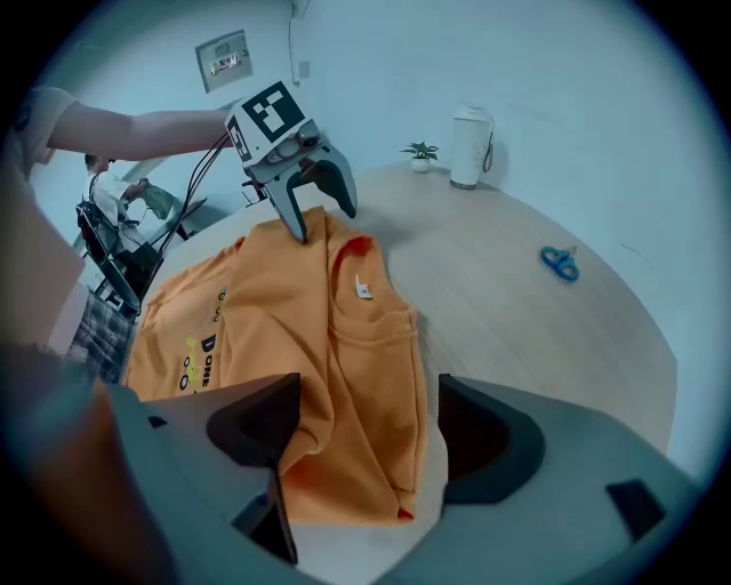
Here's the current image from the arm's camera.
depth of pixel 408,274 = 20.3 centimetres.
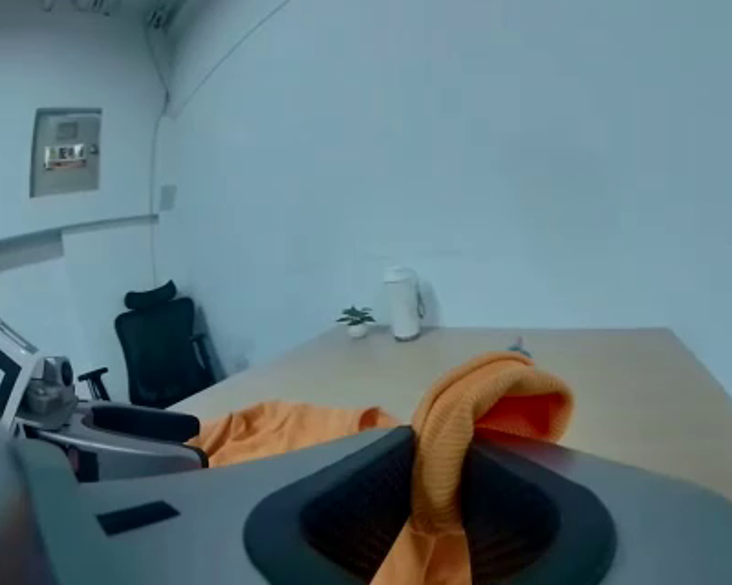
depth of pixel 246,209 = 121.7 centimetres.
